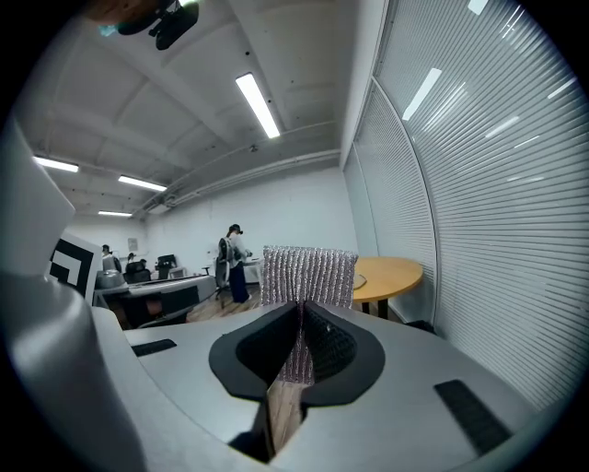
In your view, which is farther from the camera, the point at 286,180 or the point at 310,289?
the point at 286,180

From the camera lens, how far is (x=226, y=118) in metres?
2.223

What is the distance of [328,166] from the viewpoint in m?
3.153

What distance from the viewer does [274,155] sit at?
3.129 metres

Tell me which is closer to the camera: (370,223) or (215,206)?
(370,223)

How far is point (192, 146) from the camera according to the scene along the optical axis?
8.611 feet

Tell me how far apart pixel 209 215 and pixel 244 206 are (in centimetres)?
123.3

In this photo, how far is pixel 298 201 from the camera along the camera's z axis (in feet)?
10.649

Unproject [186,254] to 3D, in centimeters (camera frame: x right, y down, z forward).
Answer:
(-369.6, 62.2, 372.3)

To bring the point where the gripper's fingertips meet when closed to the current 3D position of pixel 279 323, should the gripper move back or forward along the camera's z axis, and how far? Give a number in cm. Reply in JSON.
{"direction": "back", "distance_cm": 2.5}

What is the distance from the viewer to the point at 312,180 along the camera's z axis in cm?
320.8

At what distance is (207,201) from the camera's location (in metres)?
3.698

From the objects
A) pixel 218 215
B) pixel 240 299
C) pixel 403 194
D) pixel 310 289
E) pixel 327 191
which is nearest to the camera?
pixel 310 289

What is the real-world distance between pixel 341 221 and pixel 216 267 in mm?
2753

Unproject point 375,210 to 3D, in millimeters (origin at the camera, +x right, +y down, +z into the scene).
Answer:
(956, -323, 1666)

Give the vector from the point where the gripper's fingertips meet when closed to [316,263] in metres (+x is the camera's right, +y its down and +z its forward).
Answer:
(0.021, -0.027, 0.020)

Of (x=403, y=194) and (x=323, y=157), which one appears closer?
(x=403, y=194)

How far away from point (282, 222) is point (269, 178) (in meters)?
1.241

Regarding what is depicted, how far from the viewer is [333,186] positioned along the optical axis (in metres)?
3.096

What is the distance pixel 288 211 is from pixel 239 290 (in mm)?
2033

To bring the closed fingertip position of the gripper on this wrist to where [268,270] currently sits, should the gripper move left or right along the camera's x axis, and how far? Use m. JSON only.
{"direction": "left", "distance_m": 0.025}

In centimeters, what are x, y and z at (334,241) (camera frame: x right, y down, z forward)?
(74.5, 12.2, 304.5)

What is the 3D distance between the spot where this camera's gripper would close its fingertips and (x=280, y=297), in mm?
21

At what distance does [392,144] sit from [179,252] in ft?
19.054

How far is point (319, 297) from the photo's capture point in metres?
0.118

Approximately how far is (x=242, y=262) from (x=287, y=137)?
2.878m

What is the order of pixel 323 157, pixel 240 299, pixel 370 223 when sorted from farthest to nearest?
pixel 323 157 > pixel 240 299 > pixel 370 223
